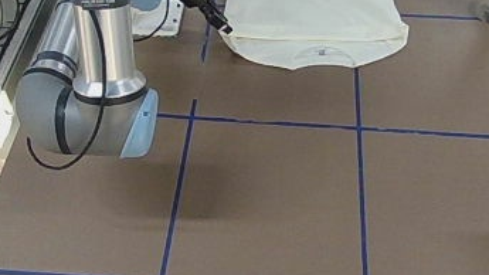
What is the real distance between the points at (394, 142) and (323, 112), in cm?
18.0
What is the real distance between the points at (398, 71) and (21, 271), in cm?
98.0
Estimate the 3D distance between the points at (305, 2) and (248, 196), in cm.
63.1
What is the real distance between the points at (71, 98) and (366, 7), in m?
0.900
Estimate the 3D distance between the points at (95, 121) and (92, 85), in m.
0.056
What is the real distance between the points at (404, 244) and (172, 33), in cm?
80.2
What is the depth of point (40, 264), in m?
1.041
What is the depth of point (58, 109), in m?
0.837
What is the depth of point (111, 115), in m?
0.822
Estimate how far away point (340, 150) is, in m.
1.200
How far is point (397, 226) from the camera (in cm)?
109.1
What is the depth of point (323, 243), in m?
1.070
